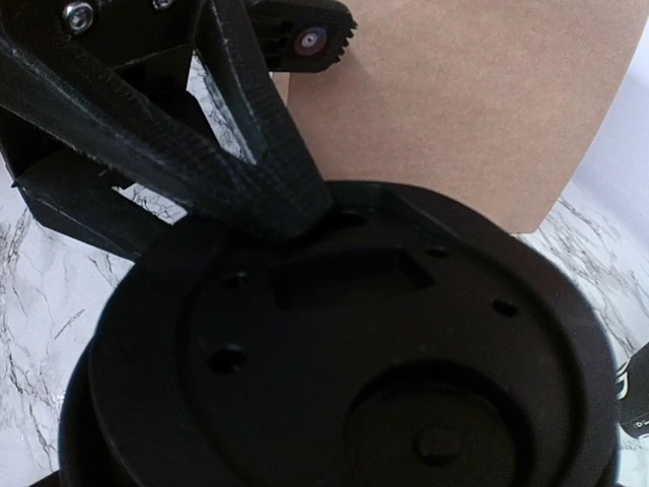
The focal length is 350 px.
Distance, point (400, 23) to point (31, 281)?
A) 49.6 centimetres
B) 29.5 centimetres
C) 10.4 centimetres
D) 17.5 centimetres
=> B
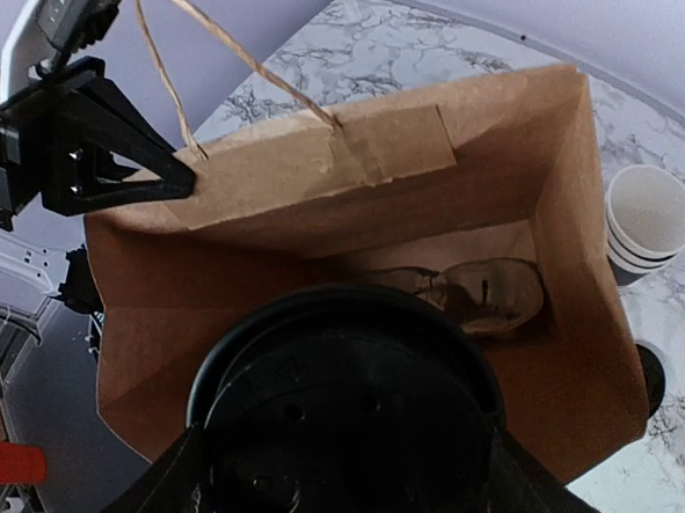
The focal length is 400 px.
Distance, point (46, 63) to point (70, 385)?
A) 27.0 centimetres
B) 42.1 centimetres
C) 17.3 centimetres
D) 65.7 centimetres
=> D
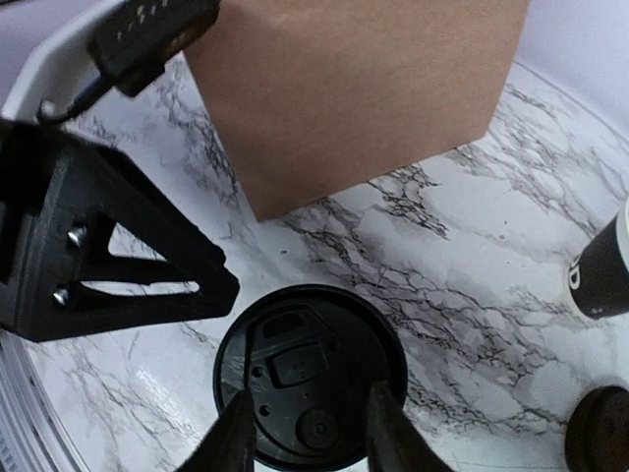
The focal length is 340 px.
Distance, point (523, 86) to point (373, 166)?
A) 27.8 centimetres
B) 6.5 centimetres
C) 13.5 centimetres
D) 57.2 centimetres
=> A
